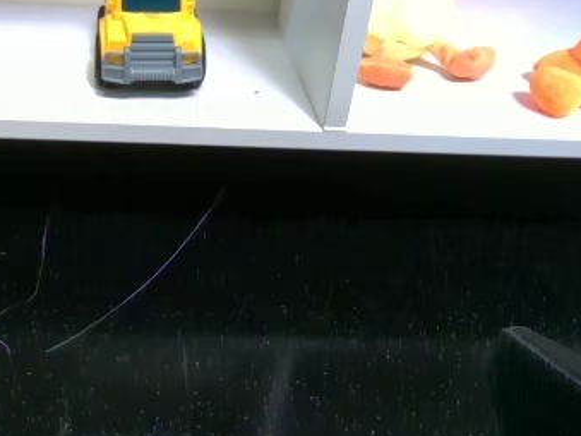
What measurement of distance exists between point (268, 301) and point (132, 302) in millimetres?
77

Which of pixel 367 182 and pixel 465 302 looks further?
pixel 367 182

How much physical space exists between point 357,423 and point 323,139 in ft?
0.46

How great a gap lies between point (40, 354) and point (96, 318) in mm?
36

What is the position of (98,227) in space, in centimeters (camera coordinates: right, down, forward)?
(-12.6, 0.7, 35.0)

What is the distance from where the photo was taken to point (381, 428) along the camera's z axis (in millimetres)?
271

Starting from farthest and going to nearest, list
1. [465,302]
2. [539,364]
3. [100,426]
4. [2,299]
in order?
[465,302], [2,299], [100,426], [539,364]

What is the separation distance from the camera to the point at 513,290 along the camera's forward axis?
369 millimetres

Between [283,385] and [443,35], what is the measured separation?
24.2 cm

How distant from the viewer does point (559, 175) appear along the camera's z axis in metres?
0.50

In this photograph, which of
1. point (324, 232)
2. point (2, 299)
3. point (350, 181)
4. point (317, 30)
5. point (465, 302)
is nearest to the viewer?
point (2, 299)

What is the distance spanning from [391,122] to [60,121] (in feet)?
0.58

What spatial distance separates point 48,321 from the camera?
281 millimetres

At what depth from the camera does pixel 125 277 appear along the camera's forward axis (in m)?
0.32

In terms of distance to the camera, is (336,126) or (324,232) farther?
(324,232)

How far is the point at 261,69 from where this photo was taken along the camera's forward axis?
1.171ft

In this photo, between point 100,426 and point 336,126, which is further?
point 336,126

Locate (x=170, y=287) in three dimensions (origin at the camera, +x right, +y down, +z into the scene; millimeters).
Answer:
(-70, 40, 318)

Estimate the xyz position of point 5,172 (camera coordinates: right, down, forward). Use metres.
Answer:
(-0.210, -0.033, 0.381)

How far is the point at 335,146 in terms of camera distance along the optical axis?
0.31 m

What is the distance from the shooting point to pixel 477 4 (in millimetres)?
446

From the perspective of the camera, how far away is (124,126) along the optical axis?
10.84 inches
